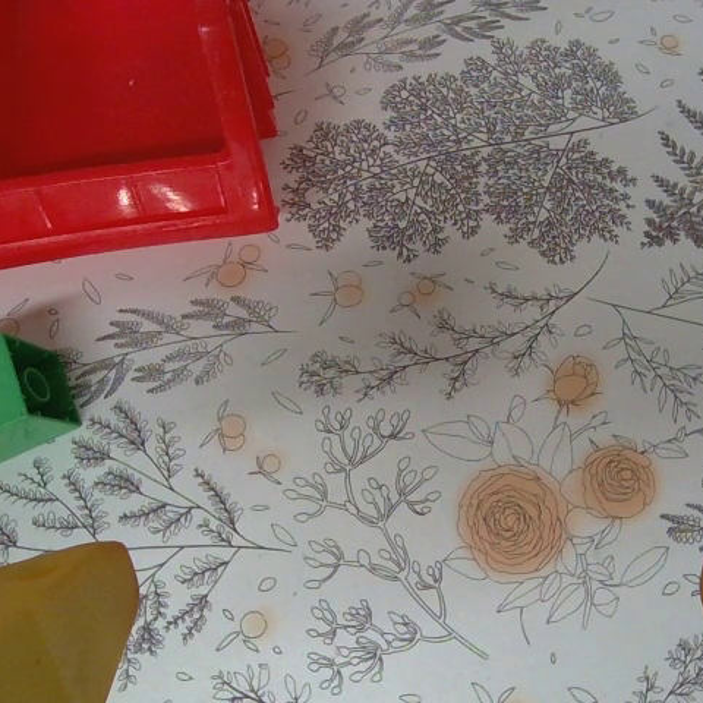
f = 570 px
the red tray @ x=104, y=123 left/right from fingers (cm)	left 13.0
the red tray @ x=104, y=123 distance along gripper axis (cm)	18.9
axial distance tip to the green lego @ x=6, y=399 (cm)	9.2
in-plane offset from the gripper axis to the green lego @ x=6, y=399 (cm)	left 13.3, down 2.0
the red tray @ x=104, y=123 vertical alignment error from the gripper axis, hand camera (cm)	up 5.8
